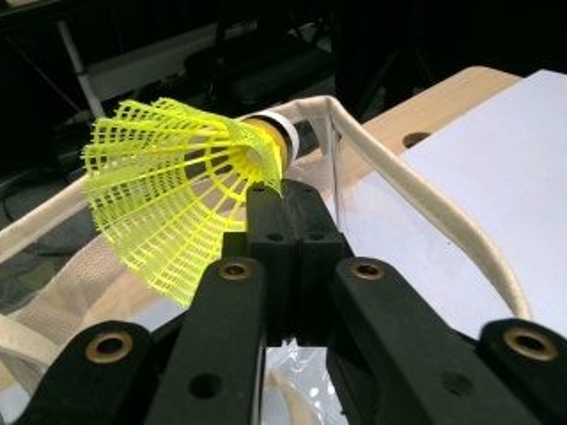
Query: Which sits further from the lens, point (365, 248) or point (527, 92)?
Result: point (527, 92)
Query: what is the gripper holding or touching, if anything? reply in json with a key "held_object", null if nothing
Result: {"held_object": "yellow shuttlecock"}
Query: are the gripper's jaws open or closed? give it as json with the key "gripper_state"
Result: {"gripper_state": "closed"}
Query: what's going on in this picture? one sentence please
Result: a black robot gripper is holding a bright yellow shuttlecock over a clear bag with beige fabric edges, on a wooden table with a white sheet on it.
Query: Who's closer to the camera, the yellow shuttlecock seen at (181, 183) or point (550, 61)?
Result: yellow shuttlecock seen at (181, 183)
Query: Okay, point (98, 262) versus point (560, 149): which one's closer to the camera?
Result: point (98, 262)
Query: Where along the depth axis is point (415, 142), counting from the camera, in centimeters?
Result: 52.0
